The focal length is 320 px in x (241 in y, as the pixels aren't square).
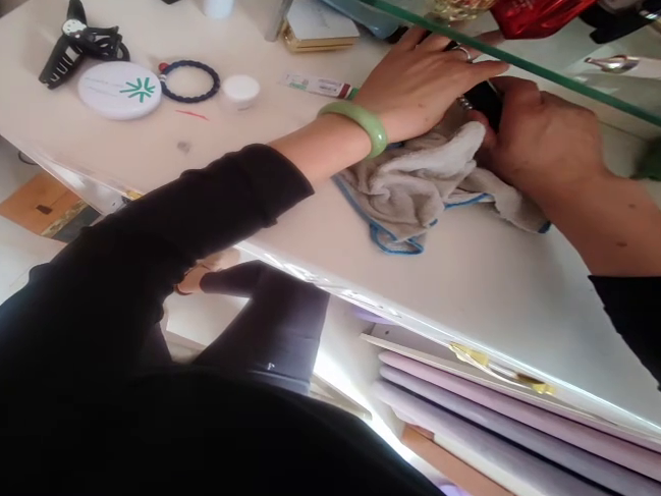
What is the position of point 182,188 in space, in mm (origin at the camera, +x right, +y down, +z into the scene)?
(-96, -52, 193)

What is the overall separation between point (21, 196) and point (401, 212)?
794 mm

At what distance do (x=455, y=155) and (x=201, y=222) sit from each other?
0.754 feet

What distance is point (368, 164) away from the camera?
0.307m

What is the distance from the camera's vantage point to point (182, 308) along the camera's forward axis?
0.870 metres

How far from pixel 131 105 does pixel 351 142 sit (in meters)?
0.193

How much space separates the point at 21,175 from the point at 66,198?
44.8 centimetres

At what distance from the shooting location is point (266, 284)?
59.8 centimetres

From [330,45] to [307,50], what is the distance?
0.076 feet

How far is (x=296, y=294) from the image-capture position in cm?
58.0

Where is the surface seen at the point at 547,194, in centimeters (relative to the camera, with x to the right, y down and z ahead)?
(16.9, -6.3, 34.1)

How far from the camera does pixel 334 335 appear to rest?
44.60 inches

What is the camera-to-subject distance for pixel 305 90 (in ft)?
1.037

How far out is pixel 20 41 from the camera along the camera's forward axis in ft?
0.620

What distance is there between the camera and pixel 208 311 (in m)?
0.906

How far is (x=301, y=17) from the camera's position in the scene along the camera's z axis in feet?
0.992

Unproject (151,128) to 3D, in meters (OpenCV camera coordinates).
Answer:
(-0.156, -0.143, 0.242)
